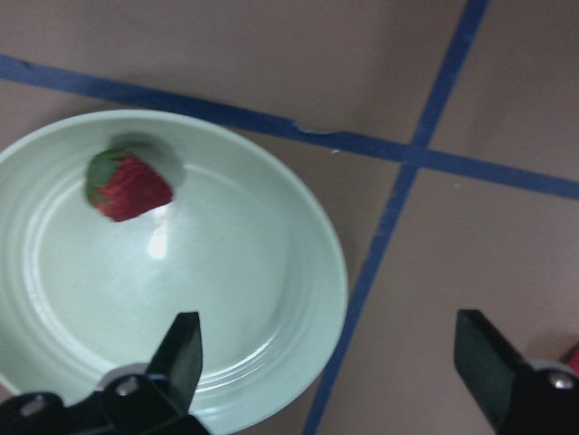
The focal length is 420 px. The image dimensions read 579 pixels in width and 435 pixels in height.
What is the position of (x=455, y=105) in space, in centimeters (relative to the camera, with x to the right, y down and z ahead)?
(7.8, -5.4, 20.7)

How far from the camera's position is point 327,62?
196 millimetres

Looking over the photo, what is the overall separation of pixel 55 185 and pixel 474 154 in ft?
0.685

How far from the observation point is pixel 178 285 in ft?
0.771

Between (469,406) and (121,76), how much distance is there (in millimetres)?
300

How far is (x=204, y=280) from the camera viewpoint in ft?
0.769

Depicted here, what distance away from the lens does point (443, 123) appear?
211 millimetres

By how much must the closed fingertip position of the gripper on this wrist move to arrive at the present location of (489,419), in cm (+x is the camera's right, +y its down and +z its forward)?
(4.3, 1.8, -4.1)

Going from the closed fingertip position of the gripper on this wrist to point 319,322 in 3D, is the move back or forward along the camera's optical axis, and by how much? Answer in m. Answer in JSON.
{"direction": "forward", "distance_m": 0.070}

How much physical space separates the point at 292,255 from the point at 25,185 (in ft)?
0.432

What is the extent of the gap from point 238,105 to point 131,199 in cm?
6.6

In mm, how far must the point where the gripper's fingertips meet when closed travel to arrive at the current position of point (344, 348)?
120

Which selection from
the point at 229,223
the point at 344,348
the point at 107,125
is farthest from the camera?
the point at 344,348

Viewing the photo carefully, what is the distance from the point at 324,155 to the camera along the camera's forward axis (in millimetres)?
214

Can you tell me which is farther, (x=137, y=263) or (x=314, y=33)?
(x=137, y=263)

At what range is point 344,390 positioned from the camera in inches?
11.14

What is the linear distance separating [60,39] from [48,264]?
11.4cm

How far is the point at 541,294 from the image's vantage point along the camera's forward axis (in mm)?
258

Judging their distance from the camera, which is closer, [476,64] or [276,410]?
[476,64]

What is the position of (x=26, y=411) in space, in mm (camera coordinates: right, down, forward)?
(-58, 42, 89)

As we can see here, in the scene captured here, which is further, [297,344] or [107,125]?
[297,344]

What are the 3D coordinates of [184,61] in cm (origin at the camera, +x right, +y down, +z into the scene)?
(-5.1, -7.0, 19.2)

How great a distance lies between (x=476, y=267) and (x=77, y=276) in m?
0.225

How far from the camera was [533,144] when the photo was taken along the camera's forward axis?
0.217 meters

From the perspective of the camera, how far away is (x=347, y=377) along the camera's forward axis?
0.278 meters

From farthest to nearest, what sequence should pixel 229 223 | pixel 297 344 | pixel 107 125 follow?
pixel 297 344 > pixel 229 223 > pixel 107 125

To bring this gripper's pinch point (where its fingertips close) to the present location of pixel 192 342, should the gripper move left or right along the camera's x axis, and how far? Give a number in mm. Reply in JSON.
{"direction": "left", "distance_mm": 44}
